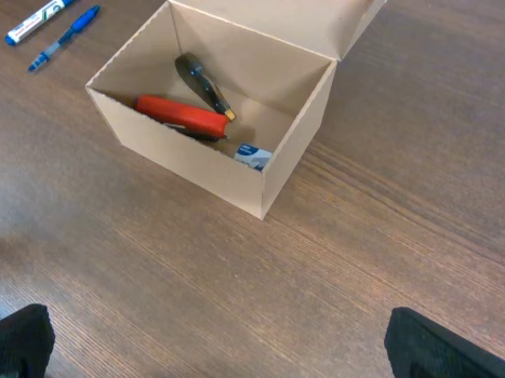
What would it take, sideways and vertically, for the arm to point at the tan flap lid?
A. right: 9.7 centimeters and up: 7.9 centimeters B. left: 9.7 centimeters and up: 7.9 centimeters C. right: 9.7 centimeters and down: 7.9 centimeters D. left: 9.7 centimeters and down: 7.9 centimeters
A. right: 9.7 centimeters and up: 7.9 centimeters

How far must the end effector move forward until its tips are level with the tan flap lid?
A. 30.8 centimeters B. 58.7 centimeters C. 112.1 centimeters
A. 30.8 centimeters

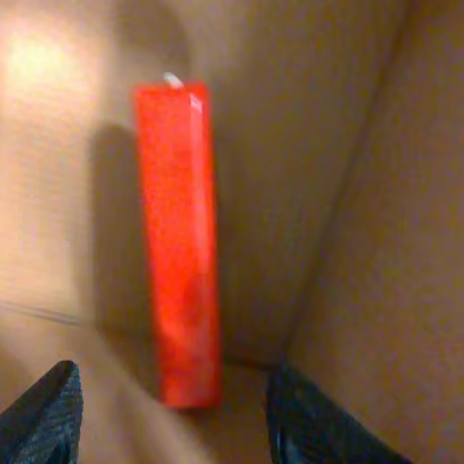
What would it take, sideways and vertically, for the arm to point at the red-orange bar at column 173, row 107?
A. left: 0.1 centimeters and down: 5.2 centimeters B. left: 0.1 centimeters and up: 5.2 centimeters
B. left: 0.1 centimeters and up: 5.2 centimeters

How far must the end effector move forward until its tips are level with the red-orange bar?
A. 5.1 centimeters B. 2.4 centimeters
A. 5.1 centimeters

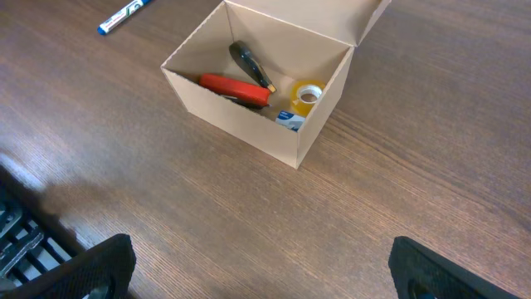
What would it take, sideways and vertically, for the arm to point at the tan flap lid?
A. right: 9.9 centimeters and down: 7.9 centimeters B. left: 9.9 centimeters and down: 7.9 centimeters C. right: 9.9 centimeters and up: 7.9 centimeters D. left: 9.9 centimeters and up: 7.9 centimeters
C. right: 9.9 centimeters and up: 7.9 centimeters

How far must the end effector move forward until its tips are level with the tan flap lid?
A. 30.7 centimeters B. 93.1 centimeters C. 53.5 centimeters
A. 30.7 centimeters

